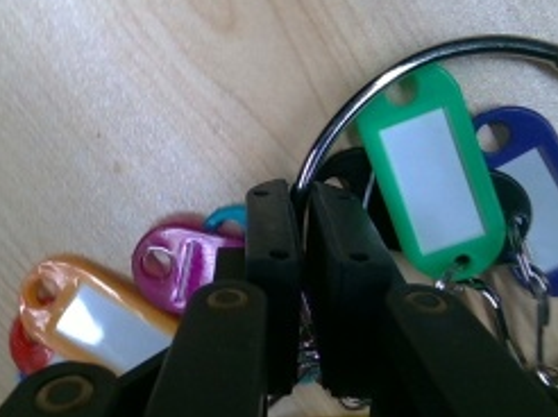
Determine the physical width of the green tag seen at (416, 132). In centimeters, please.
2.2 centimeters.
